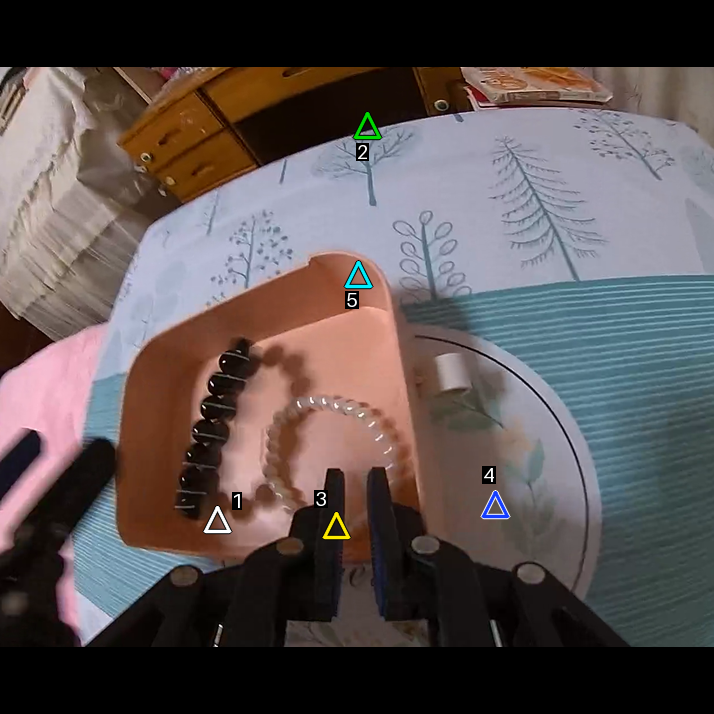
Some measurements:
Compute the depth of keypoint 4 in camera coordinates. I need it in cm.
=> It's about 13.0cm away.
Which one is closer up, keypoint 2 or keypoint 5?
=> Keypoint 5 is closest.
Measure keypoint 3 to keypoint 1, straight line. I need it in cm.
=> About 12.4cm apart.
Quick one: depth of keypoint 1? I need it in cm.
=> Close to 17.2cm.
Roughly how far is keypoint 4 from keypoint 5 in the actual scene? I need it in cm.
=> Around 12.1cm.
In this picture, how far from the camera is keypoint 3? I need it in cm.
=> About 8.6cm.
